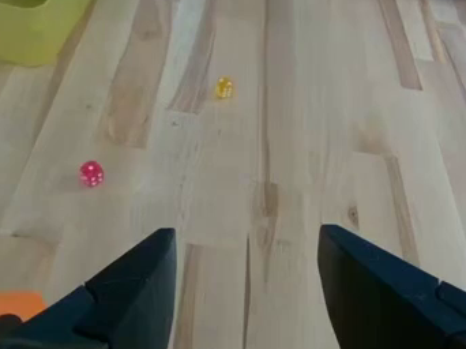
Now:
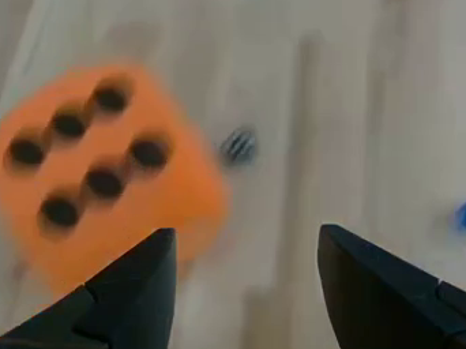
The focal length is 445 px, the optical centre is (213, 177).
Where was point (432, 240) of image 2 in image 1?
out of view
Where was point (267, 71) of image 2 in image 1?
hidden
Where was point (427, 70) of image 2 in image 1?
[288, 279]
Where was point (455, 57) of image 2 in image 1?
[310, 269]
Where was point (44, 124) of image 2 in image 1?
out of view
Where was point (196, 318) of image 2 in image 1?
out of view
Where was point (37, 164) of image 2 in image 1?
out of view
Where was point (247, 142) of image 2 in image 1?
hidden
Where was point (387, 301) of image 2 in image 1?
on the gripper
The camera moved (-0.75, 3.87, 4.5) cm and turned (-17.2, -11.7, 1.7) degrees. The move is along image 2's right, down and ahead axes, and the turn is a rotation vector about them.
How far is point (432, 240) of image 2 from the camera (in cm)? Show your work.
In image 1: out of view, so can't triangulate
Depth by eye ≈ 22.3 cm
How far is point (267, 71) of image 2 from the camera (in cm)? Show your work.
In image 1: hidden, so can't triangulate
Depth by eye ≈ 26.3 cm
